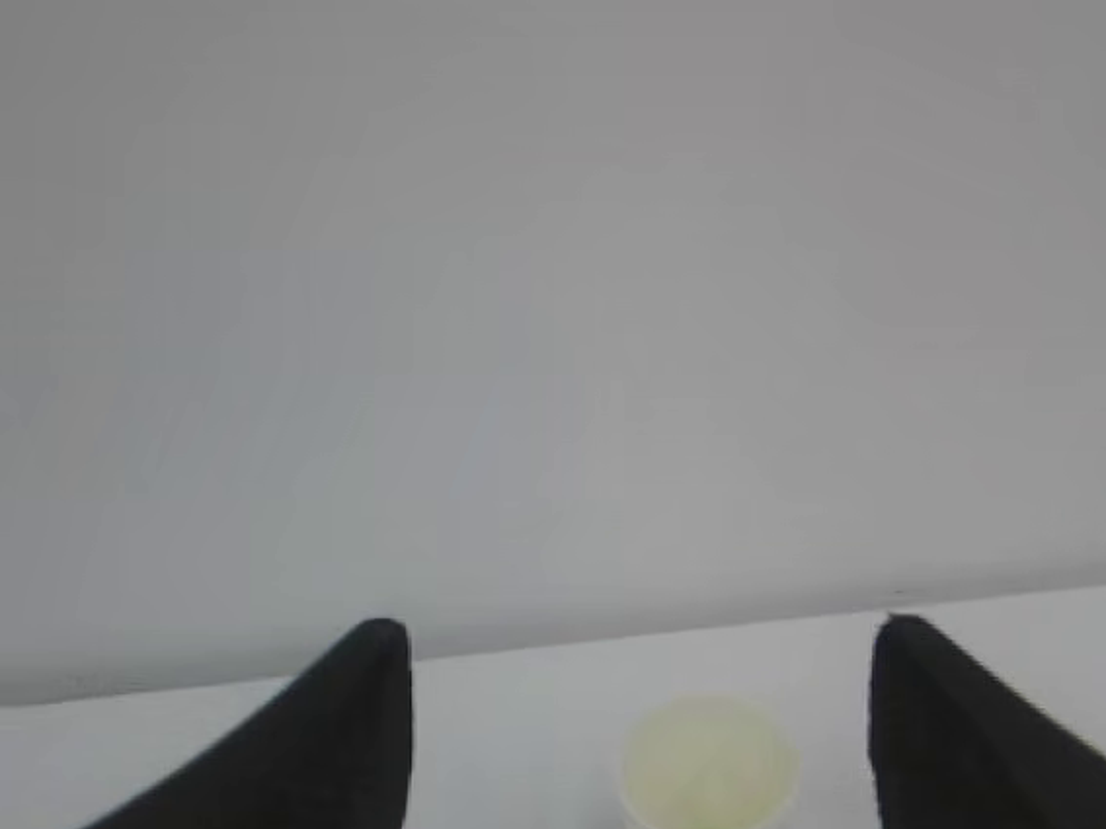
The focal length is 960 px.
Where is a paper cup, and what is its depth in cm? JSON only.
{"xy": [709, 769], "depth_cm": 37.2}
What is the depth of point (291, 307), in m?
0.446
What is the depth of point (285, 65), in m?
0.390
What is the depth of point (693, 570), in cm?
55.6
